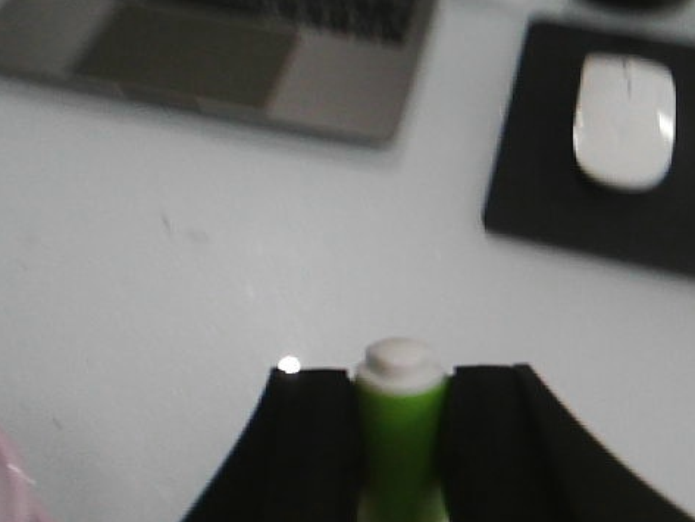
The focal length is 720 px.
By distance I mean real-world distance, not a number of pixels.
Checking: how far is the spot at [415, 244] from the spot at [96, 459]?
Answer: ~19.0 centimeters
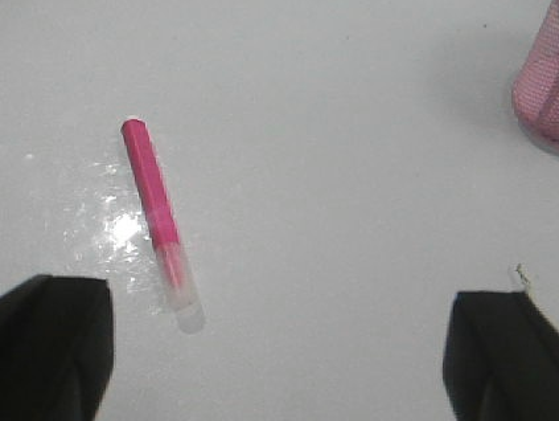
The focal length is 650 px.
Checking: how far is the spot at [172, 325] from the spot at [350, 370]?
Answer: ~10.0 centimeters
